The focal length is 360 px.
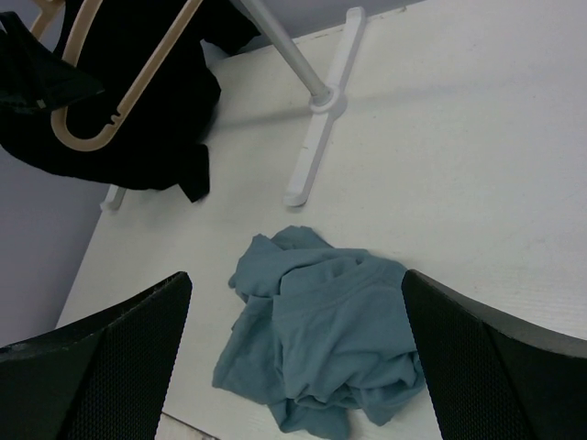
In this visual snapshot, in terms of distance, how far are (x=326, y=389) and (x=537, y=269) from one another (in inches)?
9.69

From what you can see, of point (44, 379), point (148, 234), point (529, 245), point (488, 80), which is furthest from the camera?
point (148, 234)

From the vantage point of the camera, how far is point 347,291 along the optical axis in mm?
374

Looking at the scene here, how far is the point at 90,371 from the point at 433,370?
0.100 meters

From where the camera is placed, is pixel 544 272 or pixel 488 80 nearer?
pixel 544 272

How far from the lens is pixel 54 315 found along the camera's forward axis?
0.797 metres

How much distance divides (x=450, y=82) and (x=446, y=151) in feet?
0.367

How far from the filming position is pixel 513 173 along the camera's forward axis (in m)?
0.413

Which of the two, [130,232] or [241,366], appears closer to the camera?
[241,366]

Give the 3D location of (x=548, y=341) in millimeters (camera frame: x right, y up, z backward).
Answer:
(53, -25, -76)

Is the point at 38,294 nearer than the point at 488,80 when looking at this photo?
No

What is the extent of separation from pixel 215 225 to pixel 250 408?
299 millimetres

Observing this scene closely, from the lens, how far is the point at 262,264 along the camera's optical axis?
17.04 inches

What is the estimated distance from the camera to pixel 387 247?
458mm

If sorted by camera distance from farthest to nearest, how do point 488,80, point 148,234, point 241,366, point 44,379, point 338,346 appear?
1. point 148,234
2. point 488,80
3. point 241,366
4. point 338,346
5. point 44,379

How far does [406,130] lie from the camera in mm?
506

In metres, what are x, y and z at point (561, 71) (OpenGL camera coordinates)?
(0.314, 0.186, -0.428)

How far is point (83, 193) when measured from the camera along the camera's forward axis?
83.8 centimetres

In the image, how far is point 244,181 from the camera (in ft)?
2.077

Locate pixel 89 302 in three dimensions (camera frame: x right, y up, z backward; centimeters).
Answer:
(-43.3, -15.7, -73.3)

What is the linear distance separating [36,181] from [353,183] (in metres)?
0.684

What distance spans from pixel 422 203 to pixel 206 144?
1.503 ft

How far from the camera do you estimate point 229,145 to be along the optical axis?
690 mm
